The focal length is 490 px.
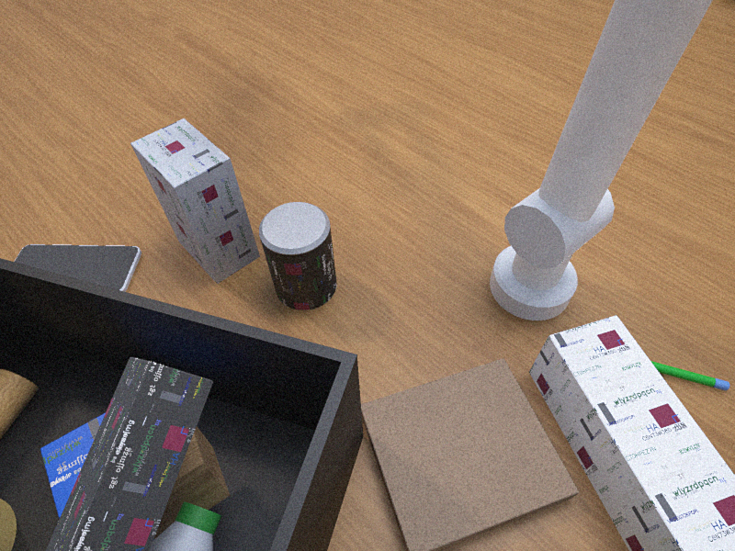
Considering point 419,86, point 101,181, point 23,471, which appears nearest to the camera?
point 23,471

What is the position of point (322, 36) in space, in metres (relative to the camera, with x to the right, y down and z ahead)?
(-0.088, -0.471, 0.962)

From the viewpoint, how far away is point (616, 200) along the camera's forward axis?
2.203 ft

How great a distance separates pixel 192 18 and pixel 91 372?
80.8cm

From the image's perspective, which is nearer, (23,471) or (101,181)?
(23,471)

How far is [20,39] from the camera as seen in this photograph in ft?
3.210

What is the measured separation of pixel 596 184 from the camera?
41.3 centimetres

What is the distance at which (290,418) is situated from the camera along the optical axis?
0.477 metres

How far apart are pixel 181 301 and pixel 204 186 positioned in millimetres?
160

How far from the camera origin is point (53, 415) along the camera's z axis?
49.7 cm

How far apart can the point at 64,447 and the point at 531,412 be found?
430mm

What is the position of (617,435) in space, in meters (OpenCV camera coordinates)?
(0.205, 0.131, 0.399)

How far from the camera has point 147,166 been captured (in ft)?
1.688

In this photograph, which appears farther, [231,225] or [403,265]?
[403,265]

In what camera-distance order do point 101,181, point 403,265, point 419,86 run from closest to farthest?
point 403,265 → point 101,181 → point 419,86

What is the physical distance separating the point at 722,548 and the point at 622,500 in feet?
0.235

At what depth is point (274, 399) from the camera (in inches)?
17.59

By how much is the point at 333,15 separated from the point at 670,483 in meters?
0.995

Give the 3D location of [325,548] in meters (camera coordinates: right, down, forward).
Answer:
(-0.035, 0.230, 0.410)

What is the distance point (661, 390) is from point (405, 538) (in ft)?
0.830

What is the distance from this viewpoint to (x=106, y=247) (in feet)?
2.056

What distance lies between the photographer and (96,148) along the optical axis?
2.502 ft
